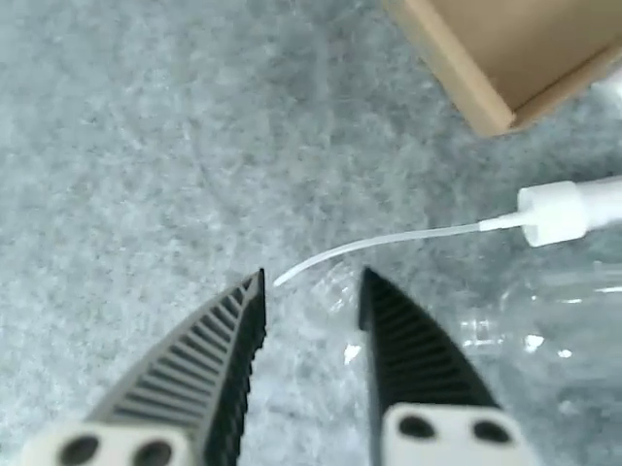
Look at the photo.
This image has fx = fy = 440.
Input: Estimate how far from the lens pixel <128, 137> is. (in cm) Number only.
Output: 22.5
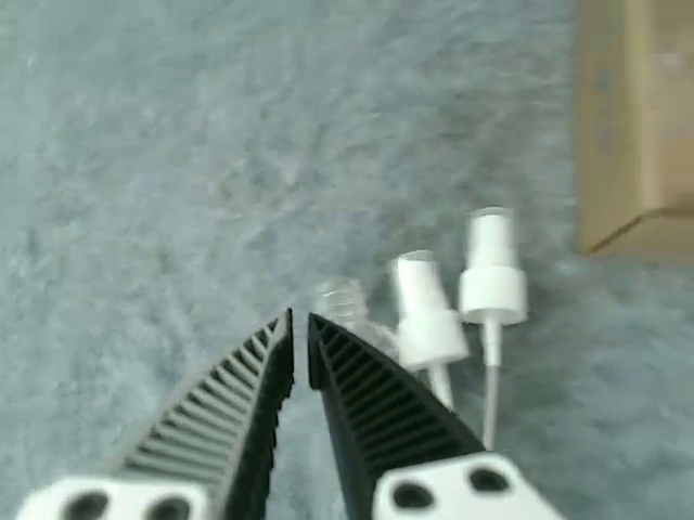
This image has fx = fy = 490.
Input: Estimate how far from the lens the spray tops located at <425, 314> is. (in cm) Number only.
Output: 16.4
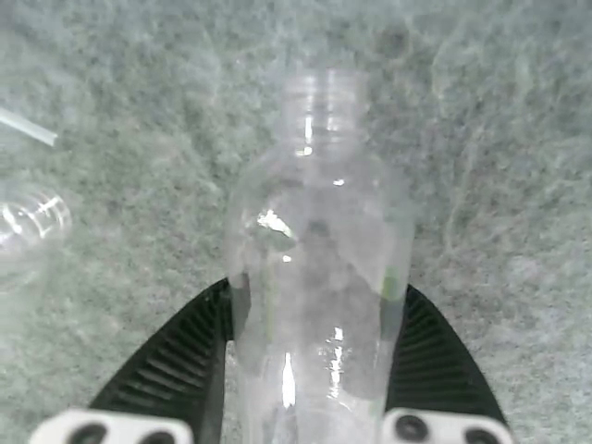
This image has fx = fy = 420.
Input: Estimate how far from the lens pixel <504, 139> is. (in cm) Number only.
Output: 10.8
